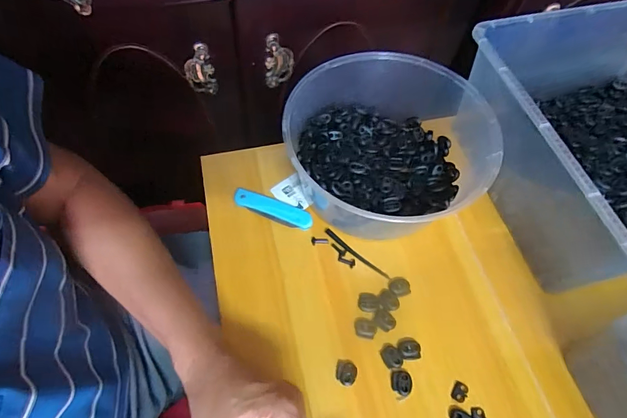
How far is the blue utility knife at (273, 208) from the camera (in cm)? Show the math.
Edge pixels: (233, 194), (313, 224)
Actual span across the line of sight ≈ 10.4 cm
Span in the image = √((313 - 233)² + (224 - 194)²) = 85 px
Focal length ≈ 390 px
Depth = focal length · actual span / span in the image = 390 · 10.4 / 85 = 47.7 cm
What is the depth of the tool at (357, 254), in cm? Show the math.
Edge pixels: (325, 229), (387, 279)
Actual span across the line of sight ≈ 9.2 cm
Span in the image = √((387 - 325)² + (279 - 229)²) = 80 px
Depth = focal length · actual span / span in the image = 390 · 9.2 / 80 = 44.8 cm
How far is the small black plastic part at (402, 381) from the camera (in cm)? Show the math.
Edge pixels: (401, 369), (401, 396)
Actual span across the line of sight ≈ 2.6 cm
Span in the image = 396 - 369 = 27 px
Depth = focal length · actual span / span in the image = 390 · 2.6 / 27 = 37.6 cm
